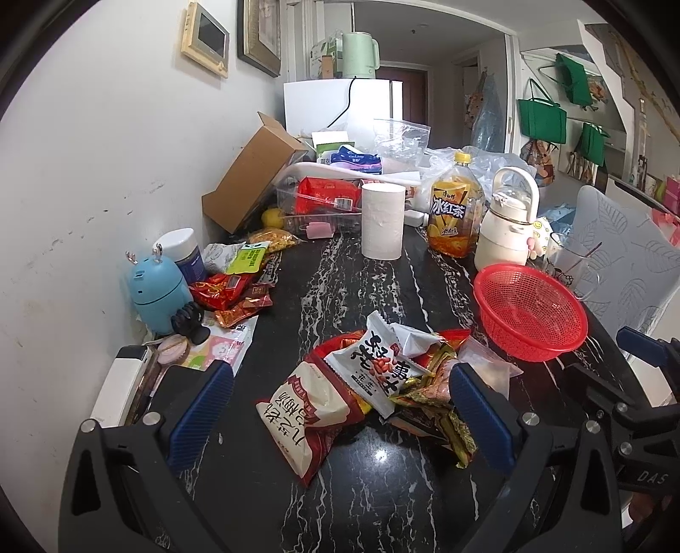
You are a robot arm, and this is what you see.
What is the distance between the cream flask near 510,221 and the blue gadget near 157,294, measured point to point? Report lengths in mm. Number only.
503
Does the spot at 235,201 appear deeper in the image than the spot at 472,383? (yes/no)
yes
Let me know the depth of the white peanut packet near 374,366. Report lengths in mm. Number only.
203
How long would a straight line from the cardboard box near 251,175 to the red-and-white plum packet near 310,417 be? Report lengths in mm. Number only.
458
